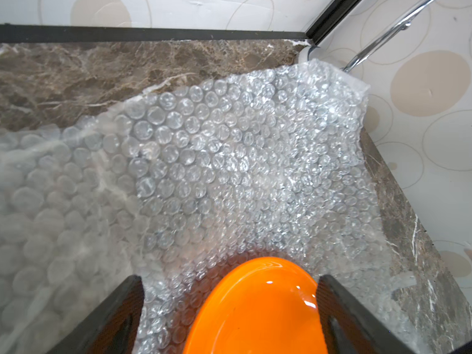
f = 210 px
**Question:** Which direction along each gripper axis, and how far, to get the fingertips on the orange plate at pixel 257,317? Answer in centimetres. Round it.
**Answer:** right by 2 cm, down by 8 cm, forward by 4 cm

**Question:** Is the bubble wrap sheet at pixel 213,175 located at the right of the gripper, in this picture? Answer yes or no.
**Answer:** no

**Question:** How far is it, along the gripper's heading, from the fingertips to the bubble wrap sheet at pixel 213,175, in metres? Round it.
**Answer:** 0.11 m

